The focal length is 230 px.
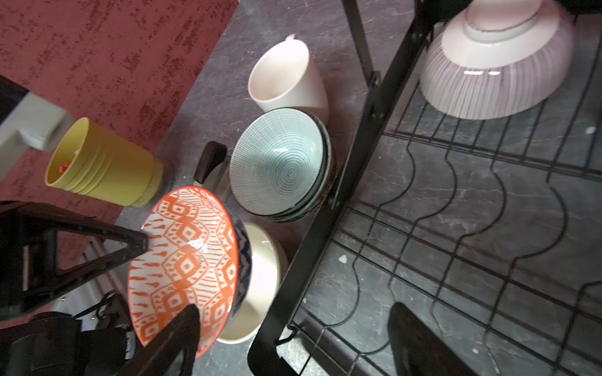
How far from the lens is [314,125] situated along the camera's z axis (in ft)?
0.75

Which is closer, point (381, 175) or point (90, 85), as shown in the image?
point (381, 175)

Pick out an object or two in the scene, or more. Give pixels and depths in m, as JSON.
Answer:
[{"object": "pink-striped bowl", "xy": [495, 70], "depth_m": 0.196}, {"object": "held bowl", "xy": [187, 264], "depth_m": 0.209}]

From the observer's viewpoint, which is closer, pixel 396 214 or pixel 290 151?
pixel 396 214

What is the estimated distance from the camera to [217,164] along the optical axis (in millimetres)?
348

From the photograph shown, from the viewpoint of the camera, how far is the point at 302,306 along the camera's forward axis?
10.37 inches

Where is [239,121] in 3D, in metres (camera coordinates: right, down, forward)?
(-0.118, -0.117, 0.429)

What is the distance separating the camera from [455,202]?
230mm

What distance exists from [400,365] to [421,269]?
164 millimetres

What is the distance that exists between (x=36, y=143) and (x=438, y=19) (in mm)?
383

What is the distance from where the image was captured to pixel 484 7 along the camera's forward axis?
0.19 m

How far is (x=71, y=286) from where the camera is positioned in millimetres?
160

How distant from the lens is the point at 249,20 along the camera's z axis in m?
0.54

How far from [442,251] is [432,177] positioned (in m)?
0.07

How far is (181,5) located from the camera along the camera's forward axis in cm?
54.9

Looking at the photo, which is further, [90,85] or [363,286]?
[90,85]

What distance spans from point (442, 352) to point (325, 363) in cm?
21.0

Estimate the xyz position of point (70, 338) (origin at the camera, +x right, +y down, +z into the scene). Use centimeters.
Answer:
(-28.4, 17.4, 27.0)
